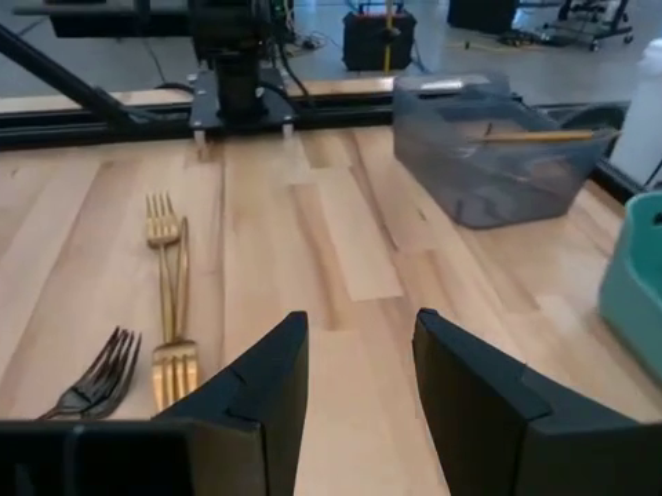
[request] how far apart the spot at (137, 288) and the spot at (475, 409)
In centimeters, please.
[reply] 31.6 centimeters
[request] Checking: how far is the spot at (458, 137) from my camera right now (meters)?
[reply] 0.373 meters
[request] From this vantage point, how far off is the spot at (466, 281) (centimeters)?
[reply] 35.1 centimeters
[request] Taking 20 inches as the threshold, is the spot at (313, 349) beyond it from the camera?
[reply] no
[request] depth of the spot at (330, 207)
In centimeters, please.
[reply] 43.2 centimeters
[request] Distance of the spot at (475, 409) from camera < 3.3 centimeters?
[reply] no
